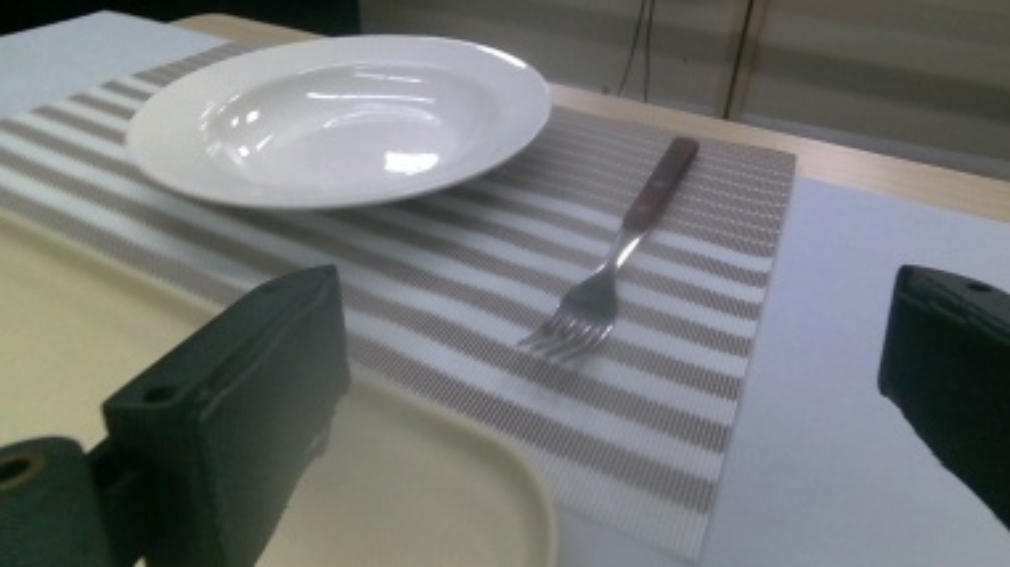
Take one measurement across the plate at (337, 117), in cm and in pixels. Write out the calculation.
Physical span ≈ 20.4 cm
Edges: (125, 135), (551, 109)
Apparent span = √((551 - 125)² + (135 - 109)²) = 427 px
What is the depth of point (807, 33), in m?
1.28
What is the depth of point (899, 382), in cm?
8.7
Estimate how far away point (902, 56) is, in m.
1.23
